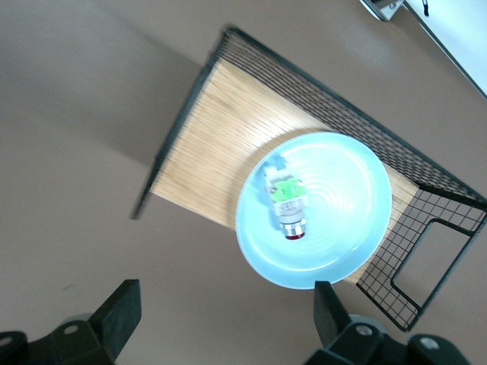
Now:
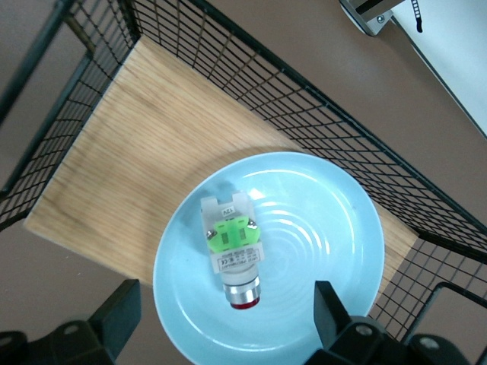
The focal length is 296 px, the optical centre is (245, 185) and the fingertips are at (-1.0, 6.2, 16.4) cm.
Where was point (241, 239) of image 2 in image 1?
[293, 192]
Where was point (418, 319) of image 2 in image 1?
[415, 245]
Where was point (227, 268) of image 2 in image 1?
[284, 212]
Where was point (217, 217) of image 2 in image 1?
[276, 179]
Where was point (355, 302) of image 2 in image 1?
[371, 236]
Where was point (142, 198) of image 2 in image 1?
[224, 169]
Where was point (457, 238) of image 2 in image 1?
[443, 186]
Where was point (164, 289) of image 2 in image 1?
[242, 230]
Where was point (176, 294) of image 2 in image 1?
[249, 233]
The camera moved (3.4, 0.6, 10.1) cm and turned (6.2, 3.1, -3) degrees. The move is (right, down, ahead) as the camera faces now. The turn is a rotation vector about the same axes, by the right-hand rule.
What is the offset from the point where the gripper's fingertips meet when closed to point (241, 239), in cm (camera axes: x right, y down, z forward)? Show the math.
In image 1: (293, 192)
Lens distortion: small
With the camera's turn undone = (293, 192) rotated by (-6.2, -3.1, 3) degrees = (276, 226)
Parallax in x = 276 − 241 = 35 px
Pixels from centre = 276 − 245 = 31 px
Depth = (focal length × move right − pixels from centre × move ahead) / parallax = (296 × 3.4 − 31 × 10.1) / 35 = (1006.4 − 313.1) / 35 = 693.3 / 35 = 19.8 cm
Right of the camera = (x − centre x) × depth / focal length = (241 − 245) × 19.8 / 296 = -0.3 cm
Down from the camera = (y − centre y) × depth / focal length = (239 − 185) × 19.8 / 296 = 3.6 cm
Offset = (right, down, depth) − fingertips = (-0.3, 3.6, 19.8) − (-1.0, 6.2, 16.4) = (0.7, -2.6, 3.4) cm
Is that point where the fingertips would close? no
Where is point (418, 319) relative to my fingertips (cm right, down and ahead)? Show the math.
In image 1: (415, 245)
Lens distortion: small
With the camera's turn undone = (415, 245) rotated by (-6.2, -3.1, 3) degrees = (395, 285)
Parallax in y = 285 − 319 = -34 px
Pixels from centre = 285 − 185 = 100 px
Depth = (focal length × move down − pixels from centre × move ahead) / parallax = (296 × 0.6 − 100 × 10.1) / (-34) = (177.6 − 1010) / (-34) = -832.4 / (-34) = 24.5 cm
Right of the camera = (x − centre x) × depth / focal length = (418 − 245) × 24.5 / 296 = 14.3 cm
Down from the camera = (y − centre y) × depth / focal length = (319 − 185) × 24.5 / 296 = 11.1 cm
Offset = (right, down, depth) − fingertips = (14.3, 11.1, 24.5) − (-1.0, 6.2, 16.4) = (15.3, 4.9, 8.1) cm
Is that point where the fingertips would close? no
